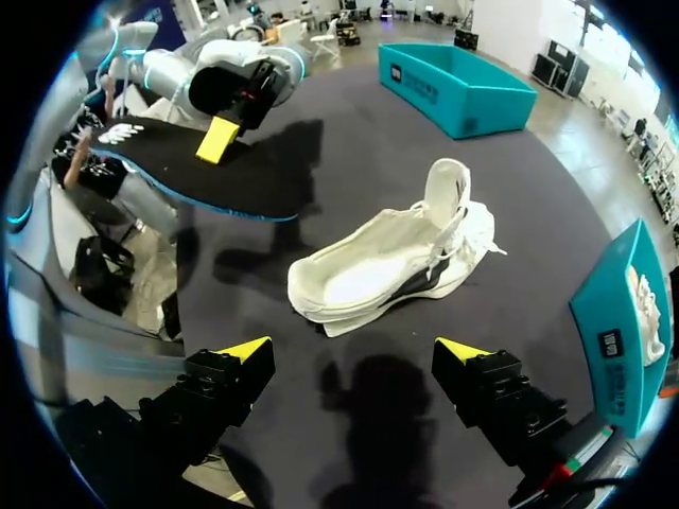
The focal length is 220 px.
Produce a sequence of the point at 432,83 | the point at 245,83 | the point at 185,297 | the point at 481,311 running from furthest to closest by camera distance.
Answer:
the point at 432,83 > the point at 185,297 > the point at 481,311 > the point at 245,83

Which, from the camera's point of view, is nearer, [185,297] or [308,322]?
[308,322]

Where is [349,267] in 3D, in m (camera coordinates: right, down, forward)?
(-0.006, 0.009, 0.285)

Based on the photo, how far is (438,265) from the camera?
0.783 ft

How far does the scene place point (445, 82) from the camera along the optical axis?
1.042ft

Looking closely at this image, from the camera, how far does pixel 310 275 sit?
0.222m

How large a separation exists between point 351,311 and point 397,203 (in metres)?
0.209

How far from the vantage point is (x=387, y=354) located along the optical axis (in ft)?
0.872

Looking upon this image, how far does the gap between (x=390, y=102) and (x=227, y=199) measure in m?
0.549

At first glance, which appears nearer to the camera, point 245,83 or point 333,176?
point 245,83

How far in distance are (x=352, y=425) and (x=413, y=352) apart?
0.417 feet

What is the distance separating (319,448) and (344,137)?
561mm

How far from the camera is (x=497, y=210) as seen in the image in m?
0.331

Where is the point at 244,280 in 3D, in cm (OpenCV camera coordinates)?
(-17.4, 3.1, 32.3)

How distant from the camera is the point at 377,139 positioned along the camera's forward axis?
1.373 ft

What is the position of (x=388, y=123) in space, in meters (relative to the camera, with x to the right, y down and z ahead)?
(0.080, -0.316, 0.441)

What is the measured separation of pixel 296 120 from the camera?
486mm

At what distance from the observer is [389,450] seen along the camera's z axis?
21.2cm

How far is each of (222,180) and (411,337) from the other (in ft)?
0.887

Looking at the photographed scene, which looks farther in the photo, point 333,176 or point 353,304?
point 333,176

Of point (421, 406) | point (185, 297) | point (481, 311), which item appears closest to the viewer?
point (421, 406)

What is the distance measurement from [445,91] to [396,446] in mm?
623

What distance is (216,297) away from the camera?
0.315 meters
